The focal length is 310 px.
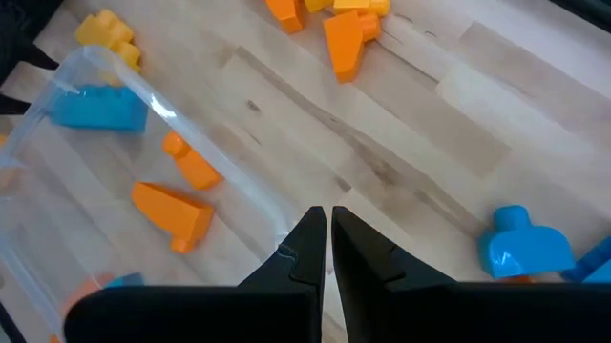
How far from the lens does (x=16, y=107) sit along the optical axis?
33.7cm

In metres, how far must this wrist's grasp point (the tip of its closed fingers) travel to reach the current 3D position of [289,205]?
0.246

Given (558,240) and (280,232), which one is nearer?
(558,240)

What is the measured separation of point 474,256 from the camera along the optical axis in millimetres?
302

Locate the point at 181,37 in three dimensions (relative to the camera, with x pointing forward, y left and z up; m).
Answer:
(0.414, 0.164, 0.177)

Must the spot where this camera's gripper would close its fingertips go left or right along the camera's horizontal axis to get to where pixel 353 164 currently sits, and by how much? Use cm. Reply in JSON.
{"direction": "right", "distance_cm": 4.3}

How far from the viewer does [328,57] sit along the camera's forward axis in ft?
1.181

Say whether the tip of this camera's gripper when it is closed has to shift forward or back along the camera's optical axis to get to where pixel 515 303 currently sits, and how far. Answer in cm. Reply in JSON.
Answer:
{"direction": "back", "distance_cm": 7.4}

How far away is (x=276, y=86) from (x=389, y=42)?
138 millimetres

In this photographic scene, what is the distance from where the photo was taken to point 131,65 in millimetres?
413

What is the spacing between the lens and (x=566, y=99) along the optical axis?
296 mm

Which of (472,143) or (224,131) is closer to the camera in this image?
(472,143)

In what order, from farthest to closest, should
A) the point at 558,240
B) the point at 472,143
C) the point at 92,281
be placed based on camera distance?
the point at 92,281
the point at 472,143
the point at 558,240

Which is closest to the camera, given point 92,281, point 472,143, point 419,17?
point 472,143

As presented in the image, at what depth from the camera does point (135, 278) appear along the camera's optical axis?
380 millimetres

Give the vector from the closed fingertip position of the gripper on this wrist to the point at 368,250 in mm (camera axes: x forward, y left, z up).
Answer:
(-37, -4, 0)

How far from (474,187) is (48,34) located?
24.96 inches

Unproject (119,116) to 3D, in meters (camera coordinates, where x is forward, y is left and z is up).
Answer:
(0.388, 0.232, 0.066)

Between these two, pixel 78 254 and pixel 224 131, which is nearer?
pixel 224 131

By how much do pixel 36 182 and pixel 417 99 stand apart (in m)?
0.535

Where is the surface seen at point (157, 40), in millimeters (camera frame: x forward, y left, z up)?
(424, 203, 177)

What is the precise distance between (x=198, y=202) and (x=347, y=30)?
0.257 meters

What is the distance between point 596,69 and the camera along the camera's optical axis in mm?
293

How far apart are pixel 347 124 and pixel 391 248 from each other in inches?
11.12

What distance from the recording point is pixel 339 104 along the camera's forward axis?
0.351 metres

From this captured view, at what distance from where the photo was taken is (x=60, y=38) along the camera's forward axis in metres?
0.469

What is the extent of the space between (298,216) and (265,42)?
0.711ft
